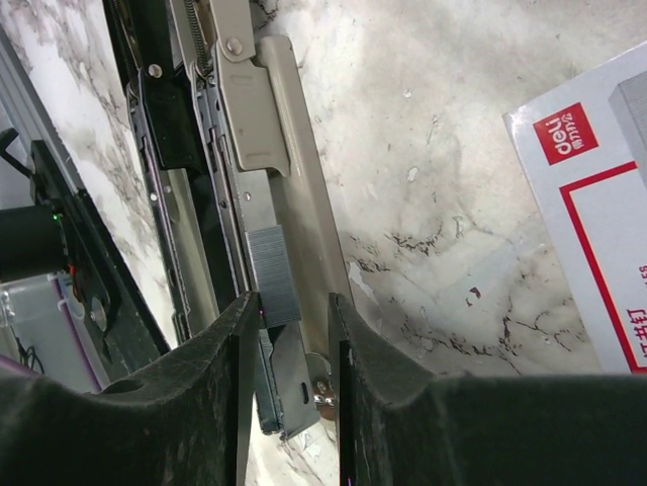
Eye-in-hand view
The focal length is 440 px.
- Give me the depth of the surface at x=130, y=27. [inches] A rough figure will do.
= 7
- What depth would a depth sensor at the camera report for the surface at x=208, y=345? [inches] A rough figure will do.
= 4
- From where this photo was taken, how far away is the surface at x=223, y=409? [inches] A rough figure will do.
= 3
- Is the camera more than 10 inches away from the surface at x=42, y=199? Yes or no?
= Yes
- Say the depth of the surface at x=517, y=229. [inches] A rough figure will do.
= 5
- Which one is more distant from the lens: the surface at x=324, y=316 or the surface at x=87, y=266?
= surface at x=87, y=266
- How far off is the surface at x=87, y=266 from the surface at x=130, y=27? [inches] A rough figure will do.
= 9
